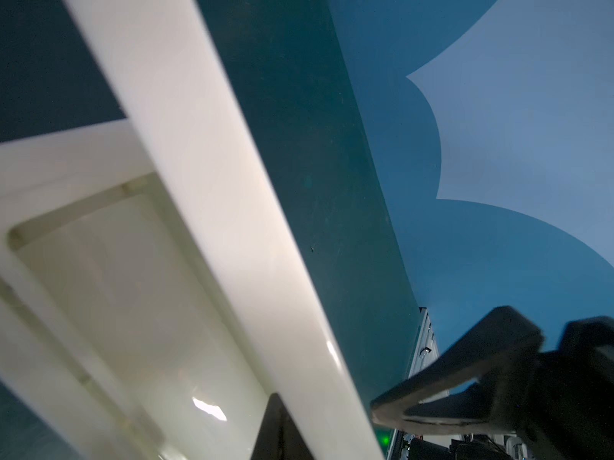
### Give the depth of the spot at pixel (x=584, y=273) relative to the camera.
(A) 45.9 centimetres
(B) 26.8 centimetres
A

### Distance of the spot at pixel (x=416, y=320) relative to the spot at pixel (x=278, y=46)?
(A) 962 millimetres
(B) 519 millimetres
B

